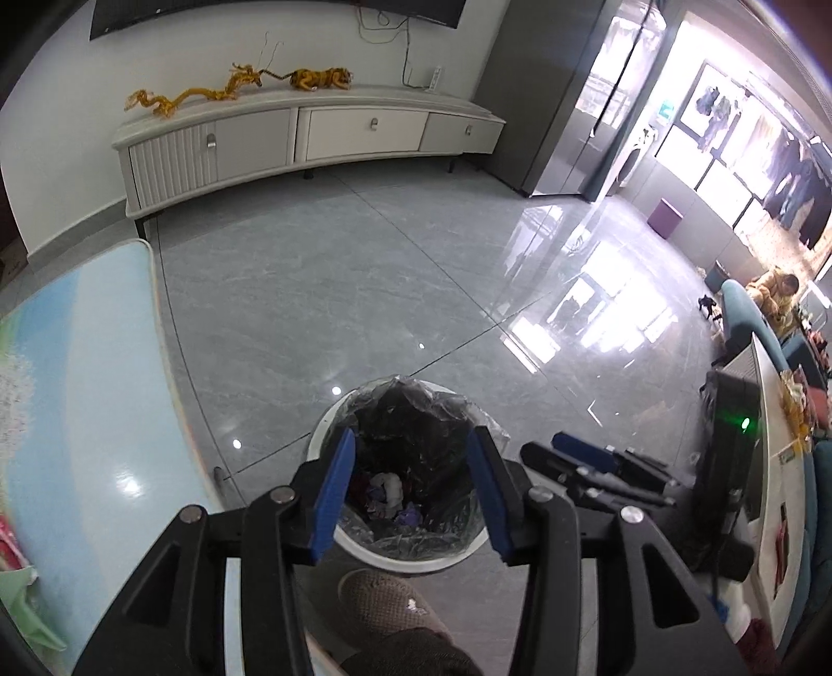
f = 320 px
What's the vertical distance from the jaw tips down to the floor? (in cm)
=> 50.5 centimetres.
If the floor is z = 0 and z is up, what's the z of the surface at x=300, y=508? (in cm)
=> 54.0 centimetres.
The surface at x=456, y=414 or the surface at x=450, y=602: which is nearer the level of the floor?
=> The surface at x=450, y=602.
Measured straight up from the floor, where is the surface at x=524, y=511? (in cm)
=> 55.4 centimetres.
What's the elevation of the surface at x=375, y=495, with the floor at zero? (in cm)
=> 13.0 centimetres.
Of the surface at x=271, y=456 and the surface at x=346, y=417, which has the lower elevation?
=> The surface at x=271, y=456.
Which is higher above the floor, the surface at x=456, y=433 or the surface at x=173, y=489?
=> The surface at x=173, y=489.
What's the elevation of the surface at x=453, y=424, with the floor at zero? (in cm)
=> 28.2 centimetres.
